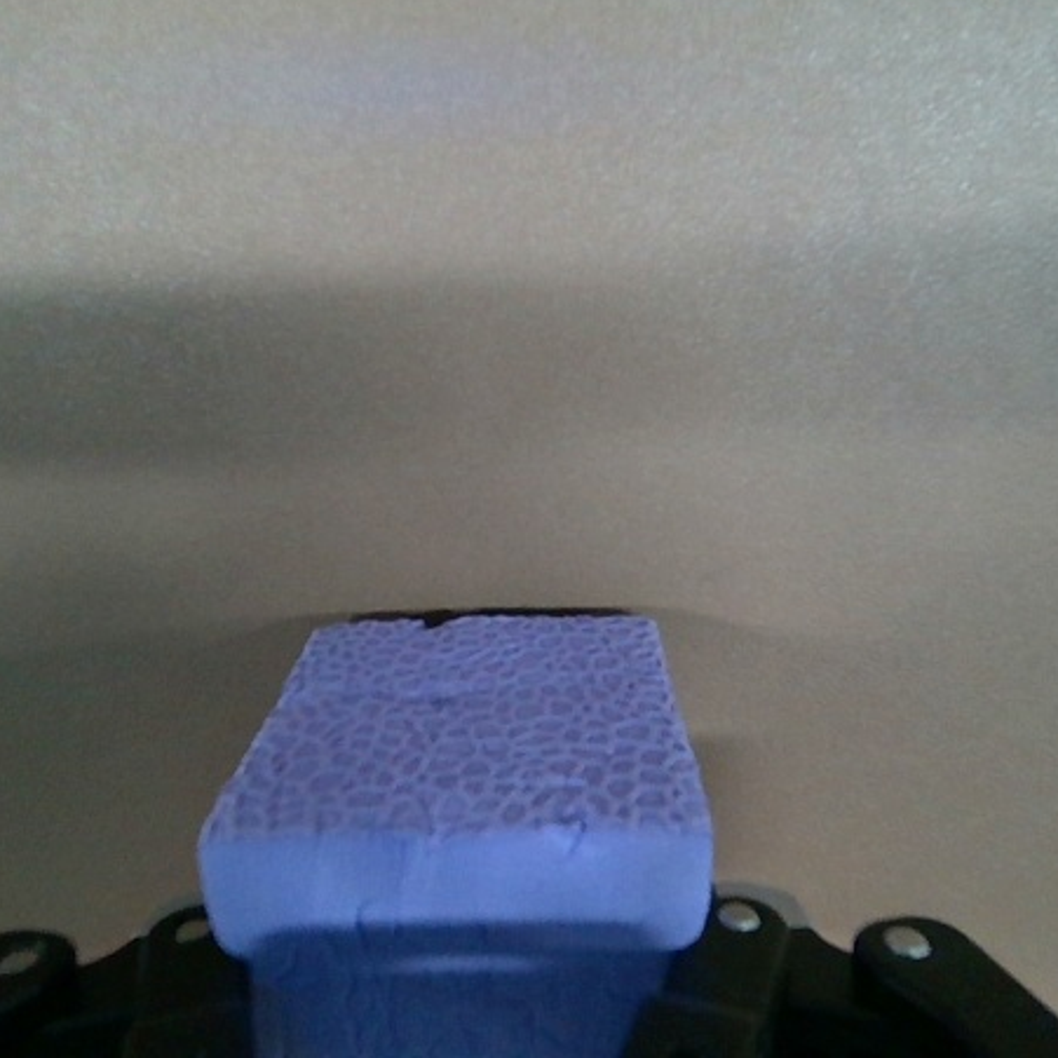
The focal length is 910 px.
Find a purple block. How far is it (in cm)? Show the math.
Location: (475, 782)
Endpoints: (221, 794), (697, 778)
Apparent size = sqrt((697 - 221)**2 + (794 - 778)**2) = 476 px
Real size ~ 5.6 cm
Distance = focal length * real size / apparent size = 910 * 5.6 / 476 = 10.7 cm
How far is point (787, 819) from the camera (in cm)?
17.2
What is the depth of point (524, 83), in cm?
14.0
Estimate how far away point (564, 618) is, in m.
0.157
